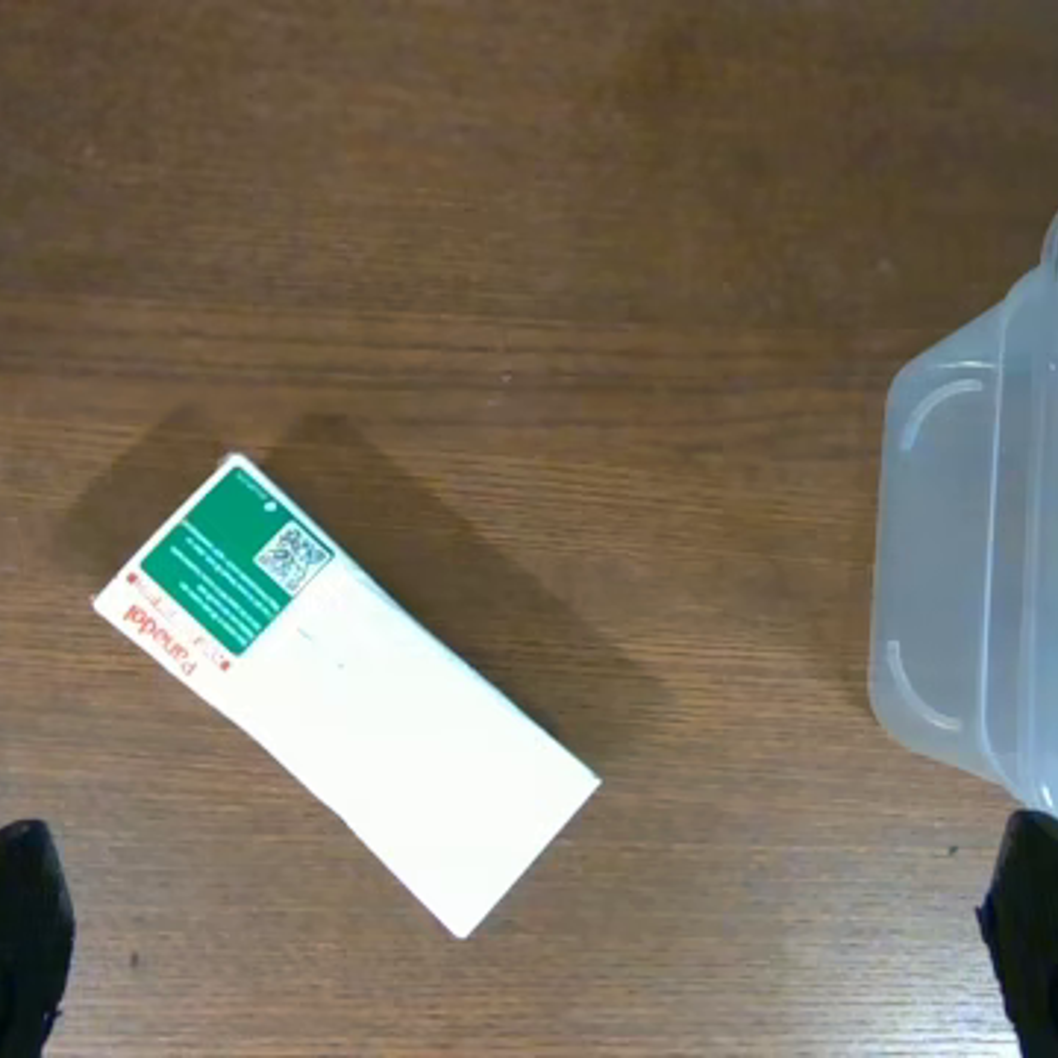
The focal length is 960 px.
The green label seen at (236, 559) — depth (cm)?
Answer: 22.9 cm
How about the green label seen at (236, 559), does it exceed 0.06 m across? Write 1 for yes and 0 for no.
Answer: 0
